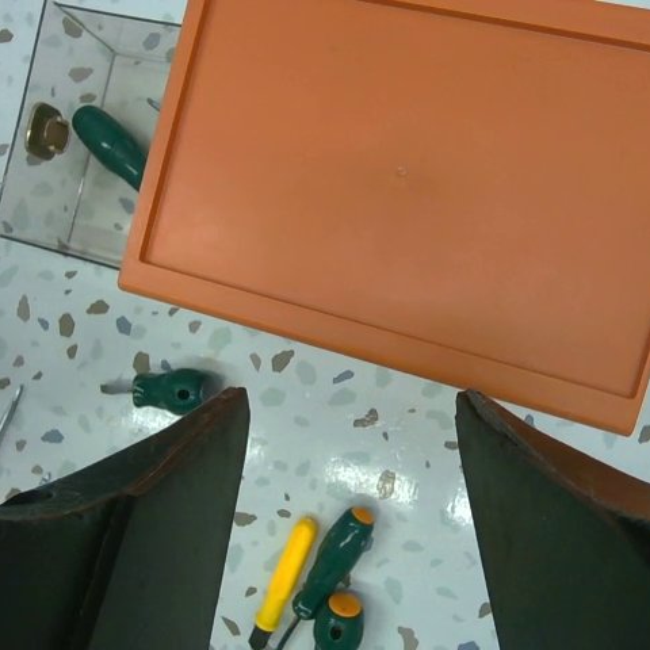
Query: How far away along the pointing direction is the green screwdriver from the gripper fingertips?
Result: About 258 millimetres.
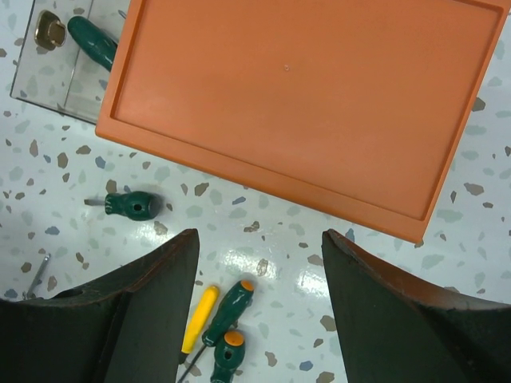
Query: How far away along the pointing direction is the chest from the gripper fingertips?
Result: About 93 millimetres.
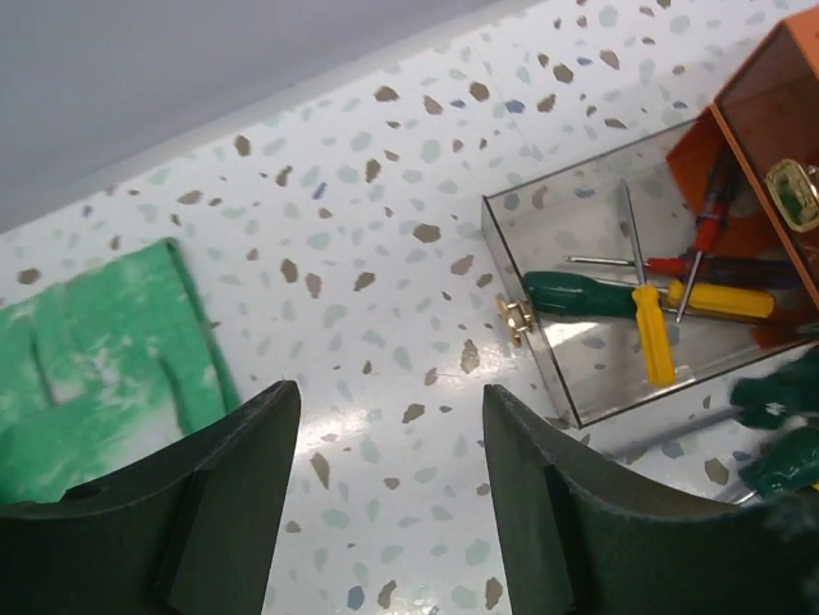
Query: How far away along the pointing direction is the yellow screwdriver located at (x=653, y=338) from the gripper fingertips?
Result: About 117 millimetres.
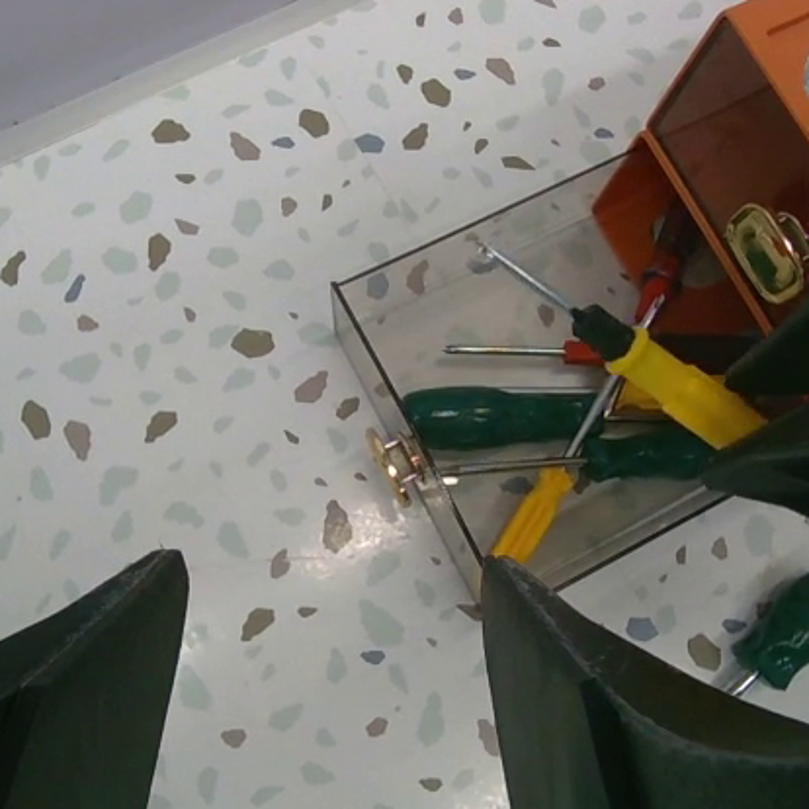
Query: How far away along the pointing direction is the green-handled screwdriver located at (x=489, y=415) from the gripper fingertips?
Result: About 165 millimetres.
